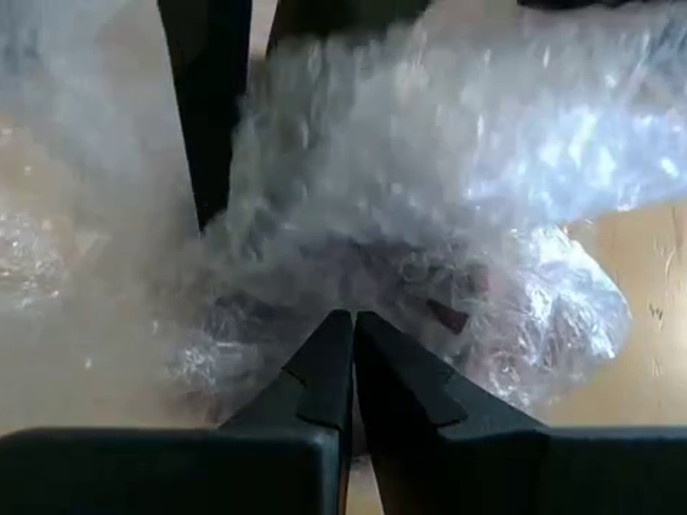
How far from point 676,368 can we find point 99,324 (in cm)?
21.4

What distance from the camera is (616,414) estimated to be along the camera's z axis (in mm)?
177

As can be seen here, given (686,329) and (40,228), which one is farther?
(686,329)

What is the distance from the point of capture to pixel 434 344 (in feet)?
0.40

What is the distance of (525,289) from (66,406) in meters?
0.14

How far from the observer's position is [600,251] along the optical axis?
0.670ft

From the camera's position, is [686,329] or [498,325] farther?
[686,329]

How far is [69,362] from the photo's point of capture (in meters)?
0.13

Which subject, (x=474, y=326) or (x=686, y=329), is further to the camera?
(x=686, y=329)

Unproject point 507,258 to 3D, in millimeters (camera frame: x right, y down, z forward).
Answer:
(45, 0, 129)

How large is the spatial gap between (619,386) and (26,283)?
210 millimetres

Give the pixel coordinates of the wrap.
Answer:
(435,216)

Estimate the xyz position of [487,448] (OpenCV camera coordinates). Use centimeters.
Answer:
(1.4, 1.9, 4.5)

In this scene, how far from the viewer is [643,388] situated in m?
0.18

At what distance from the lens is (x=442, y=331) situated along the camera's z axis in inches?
4.81

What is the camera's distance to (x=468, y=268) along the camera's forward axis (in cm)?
12.5

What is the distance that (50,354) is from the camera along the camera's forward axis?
13.0cm
